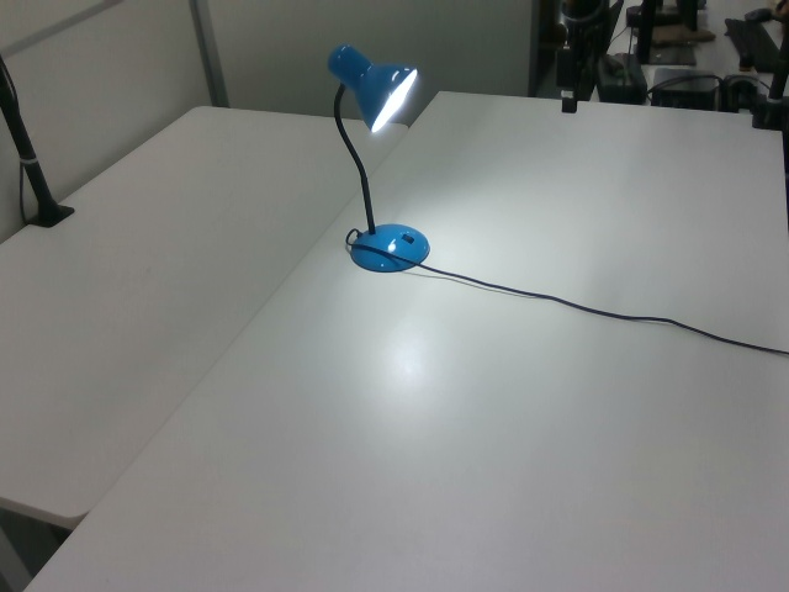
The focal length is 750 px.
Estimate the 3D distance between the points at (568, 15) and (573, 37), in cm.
3.1
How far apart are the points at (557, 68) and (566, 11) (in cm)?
7.5
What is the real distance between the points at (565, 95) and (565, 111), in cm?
2.8
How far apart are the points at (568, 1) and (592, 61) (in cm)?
11.8
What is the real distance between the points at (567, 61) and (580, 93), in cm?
12.9
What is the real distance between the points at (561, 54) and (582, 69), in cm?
4.8
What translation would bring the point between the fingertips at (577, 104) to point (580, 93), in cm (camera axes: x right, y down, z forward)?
0.9, -2.3, 2.3
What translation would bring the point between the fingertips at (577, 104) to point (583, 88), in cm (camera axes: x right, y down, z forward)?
1.3, -2.9, 1.6
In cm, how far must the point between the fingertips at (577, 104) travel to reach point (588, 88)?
3.6
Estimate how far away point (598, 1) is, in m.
1.024
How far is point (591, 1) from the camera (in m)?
1.021
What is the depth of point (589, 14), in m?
1.030
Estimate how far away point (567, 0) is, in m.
1.029
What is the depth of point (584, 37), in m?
1.066
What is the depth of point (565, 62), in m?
1.046
